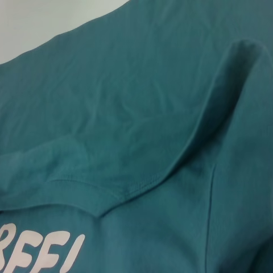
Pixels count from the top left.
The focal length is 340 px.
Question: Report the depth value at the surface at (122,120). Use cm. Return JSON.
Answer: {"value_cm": 36}

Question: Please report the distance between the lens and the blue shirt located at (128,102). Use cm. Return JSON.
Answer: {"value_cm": 37}

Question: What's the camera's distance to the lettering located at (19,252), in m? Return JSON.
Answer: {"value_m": 0.33}

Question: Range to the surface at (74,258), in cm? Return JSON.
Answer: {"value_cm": 29}

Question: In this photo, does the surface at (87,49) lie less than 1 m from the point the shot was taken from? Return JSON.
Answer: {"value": true}

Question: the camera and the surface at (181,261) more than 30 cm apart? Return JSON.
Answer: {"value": false}

